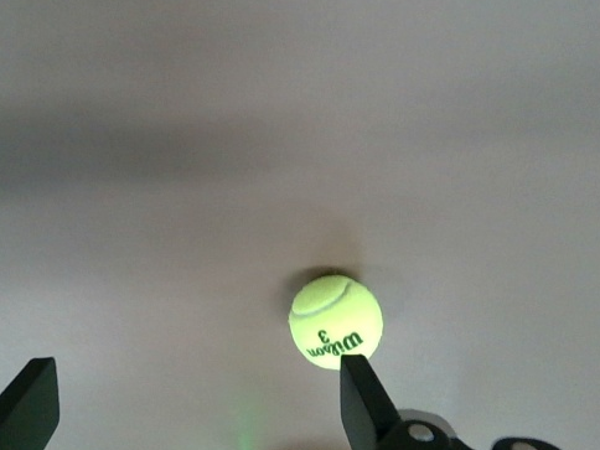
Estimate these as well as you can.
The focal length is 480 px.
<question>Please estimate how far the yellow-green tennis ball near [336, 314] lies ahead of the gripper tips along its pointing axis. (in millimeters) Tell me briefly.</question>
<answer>About 161 mm, forward only.</answer>
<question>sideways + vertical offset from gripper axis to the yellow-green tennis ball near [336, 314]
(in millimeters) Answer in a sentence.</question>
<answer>Move 85 mm right and 45 mm down.</answer>
